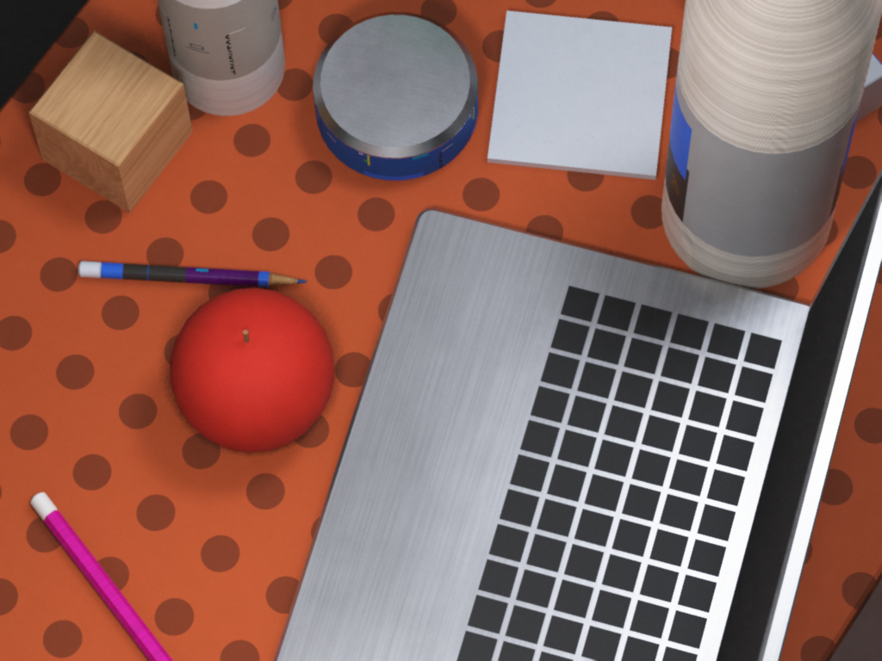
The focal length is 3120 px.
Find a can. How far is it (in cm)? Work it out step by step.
Pixel: (395, 95)
Edge pixels: (395, 12), (395, 180)
Size in the image = 180 − 12 = 168 px
Physical size ≈ 8.8 cm
Depth = focal length × physical size / size in the image = 3120 × 8.8 / 168 = 163.4 cm
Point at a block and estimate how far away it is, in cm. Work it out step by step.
Pixel: (111, 121)
Edge pixels: (56, 78), (167, 163)
Size in the image = √((167 − 56)² + (163 − 78)²) = 140 px
Physical size ≈ 7.5 cm
Depth = focal length × physical size / size in the image = 3120 × 7.5 / 140 = 167.1 cm
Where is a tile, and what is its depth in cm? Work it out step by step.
Pixel: (580, 95)
Edge pixels: (497, 86), (663, 103)
Size in the image = √((663 − 497)² + (103 − 86)²) = 167 px
Physical size ≈ 8.7 cm
Depth = focal length × physical size / size in the image = 3120 × 8.7 / 167 = 162.5 cm
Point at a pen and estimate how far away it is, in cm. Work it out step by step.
Pixel: (183, 274)
Edge pixels: (78, 268), (307, 281)
Size in the image = √((307 − 78)² + (281 − 268)²) = 229 px
Physical size ≈ 11.7 cm
Depth = focal length × physical size / size in the image = 3120 × 11.7 / 229 = 159.4 cm
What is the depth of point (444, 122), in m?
1.595
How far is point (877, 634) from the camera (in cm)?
220.2
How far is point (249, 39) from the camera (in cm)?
157.1
